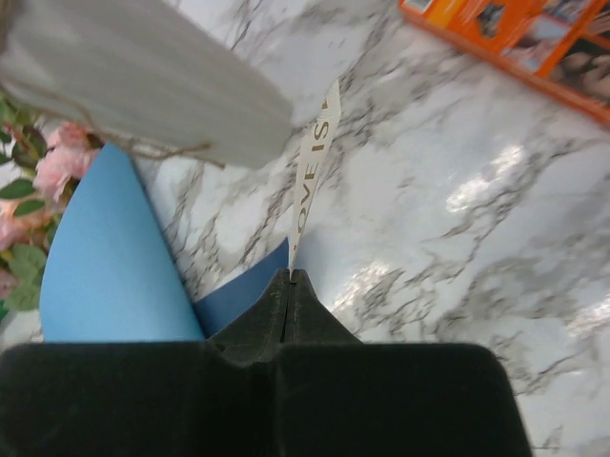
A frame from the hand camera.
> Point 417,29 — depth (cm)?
28.6 cm
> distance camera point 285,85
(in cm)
33.4 cm
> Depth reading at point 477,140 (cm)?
26.7 cm
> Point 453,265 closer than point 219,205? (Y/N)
Y
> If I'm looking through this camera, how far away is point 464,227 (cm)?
26.9 cm
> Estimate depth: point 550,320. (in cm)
24.6 cm
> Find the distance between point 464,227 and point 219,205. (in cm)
21.9 cm
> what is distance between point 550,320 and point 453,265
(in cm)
7.0 cm
